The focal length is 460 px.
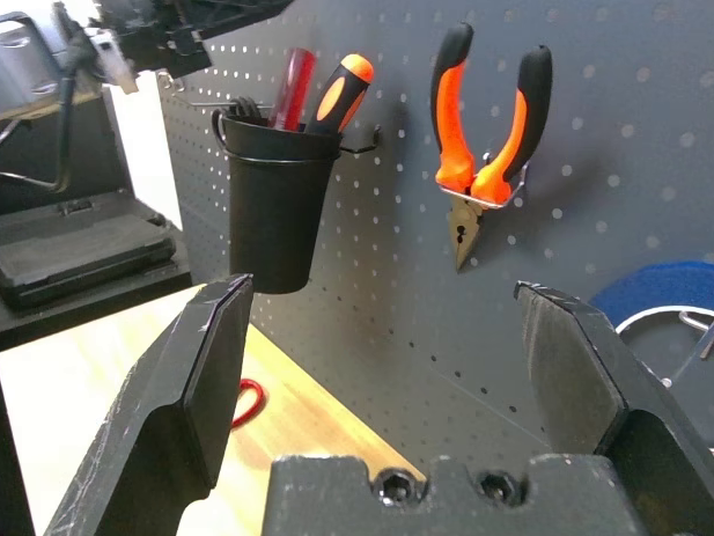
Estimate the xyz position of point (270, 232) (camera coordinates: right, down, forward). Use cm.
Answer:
(-6.1, -2.5, 31.9)

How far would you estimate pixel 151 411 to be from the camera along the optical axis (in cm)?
7.5

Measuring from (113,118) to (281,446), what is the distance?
1.31 metres

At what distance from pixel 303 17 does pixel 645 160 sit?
11.13 inches

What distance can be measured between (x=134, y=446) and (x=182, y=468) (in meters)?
0.02

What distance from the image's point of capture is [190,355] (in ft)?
0.29

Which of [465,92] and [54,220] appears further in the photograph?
[54,220]

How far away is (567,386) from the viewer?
0.320 ft

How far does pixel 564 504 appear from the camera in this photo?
58 millimetres

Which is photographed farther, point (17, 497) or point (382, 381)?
point (17, 497)

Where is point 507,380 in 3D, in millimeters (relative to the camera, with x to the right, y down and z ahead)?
(105, 78, 321)

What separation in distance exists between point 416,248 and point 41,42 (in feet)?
0.86

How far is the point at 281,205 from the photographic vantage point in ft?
1.02

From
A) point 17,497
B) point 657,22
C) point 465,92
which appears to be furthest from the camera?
point 17,497

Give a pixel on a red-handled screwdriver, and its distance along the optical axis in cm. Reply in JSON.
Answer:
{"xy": [293, 89], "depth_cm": 30.5}

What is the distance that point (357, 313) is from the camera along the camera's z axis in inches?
17.34

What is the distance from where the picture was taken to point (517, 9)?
9.53 inches

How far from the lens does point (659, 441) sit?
0.07 m
